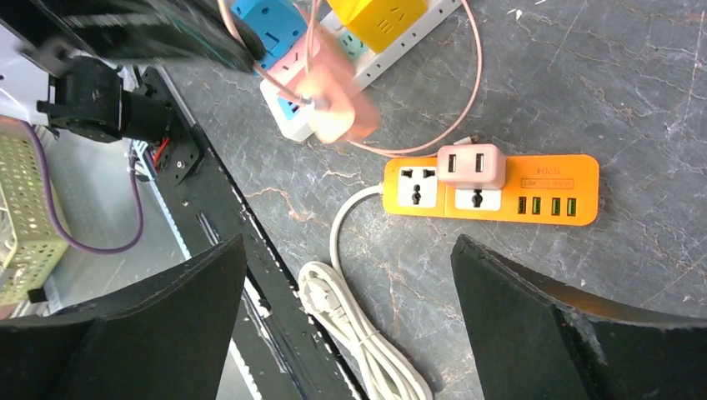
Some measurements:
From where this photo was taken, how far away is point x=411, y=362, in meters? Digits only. 0.327
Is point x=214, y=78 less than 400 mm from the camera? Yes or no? No.
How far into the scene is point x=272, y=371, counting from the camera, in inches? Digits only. 15.8
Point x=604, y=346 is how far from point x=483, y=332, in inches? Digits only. 2.3
